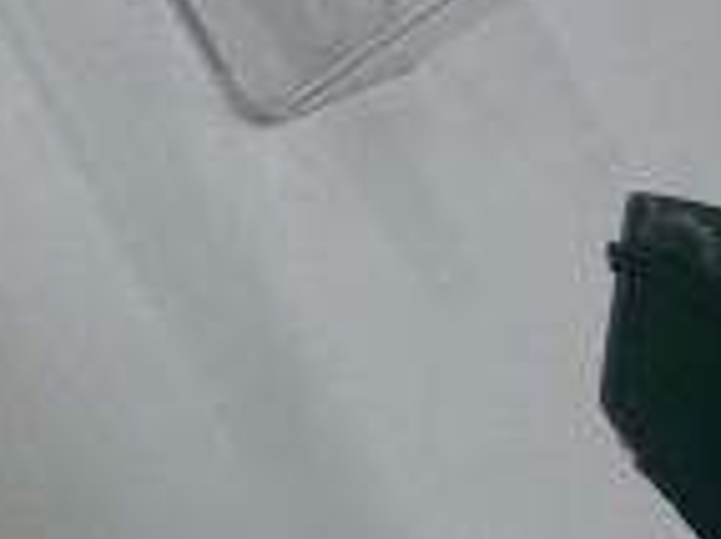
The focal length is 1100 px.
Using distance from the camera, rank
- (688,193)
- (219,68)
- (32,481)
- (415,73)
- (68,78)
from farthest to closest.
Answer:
(688,193) > (415,73) > (219,68) > (68,78) > (32,481)

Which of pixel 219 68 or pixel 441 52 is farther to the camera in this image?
pixel 441 52

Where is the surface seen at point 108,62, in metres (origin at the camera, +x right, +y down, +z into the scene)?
(-0.043, -0.035, 0.179)

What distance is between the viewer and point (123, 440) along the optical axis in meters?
0.158

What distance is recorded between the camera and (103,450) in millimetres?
155

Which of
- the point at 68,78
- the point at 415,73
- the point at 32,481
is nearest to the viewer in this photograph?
the point at 32,481

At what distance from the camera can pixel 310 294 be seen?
0.192 m

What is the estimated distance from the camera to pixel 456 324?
0.214 m

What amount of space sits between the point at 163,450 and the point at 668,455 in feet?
0.270

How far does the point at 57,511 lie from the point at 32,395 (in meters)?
0.016

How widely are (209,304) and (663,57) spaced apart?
17.7 centimetres

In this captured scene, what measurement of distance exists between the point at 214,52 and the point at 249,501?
79 mm

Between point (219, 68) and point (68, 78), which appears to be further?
point (219, 68)

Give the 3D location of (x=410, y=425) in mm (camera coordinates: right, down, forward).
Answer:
(8, 27, 198)

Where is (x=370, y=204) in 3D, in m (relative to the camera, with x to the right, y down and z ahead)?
(0.001, -0.012, 0.210)

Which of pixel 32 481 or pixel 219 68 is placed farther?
pixel 219 68

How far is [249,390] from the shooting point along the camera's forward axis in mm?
176

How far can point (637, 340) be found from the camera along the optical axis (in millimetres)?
105

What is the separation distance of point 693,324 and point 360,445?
0.099 metres

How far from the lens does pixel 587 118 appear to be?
0.890ft

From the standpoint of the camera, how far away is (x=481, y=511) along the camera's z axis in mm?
202

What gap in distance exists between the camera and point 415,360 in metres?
0.204

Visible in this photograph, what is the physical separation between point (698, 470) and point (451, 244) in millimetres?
127
